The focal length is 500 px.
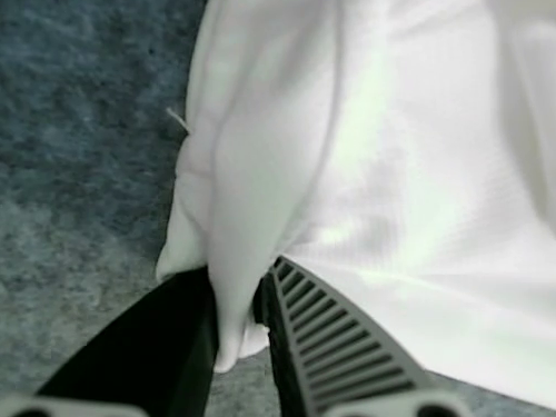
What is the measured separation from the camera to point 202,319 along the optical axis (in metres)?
0.121

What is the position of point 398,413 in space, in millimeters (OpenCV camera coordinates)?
(20, 35, 89)

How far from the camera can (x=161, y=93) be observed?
0.099 m

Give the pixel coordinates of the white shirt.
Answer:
(377, 141)

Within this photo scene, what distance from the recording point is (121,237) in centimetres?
11.8

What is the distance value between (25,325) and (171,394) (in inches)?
2.30

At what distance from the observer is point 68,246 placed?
119mm

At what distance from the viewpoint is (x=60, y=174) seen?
10.8cm

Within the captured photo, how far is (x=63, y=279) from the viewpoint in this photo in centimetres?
12.4

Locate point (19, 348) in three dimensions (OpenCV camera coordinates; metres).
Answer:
(-0.070, 0.038, 0.137)

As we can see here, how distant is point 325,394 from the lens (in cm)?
9.7

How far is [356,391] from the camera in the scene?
0.097 meters
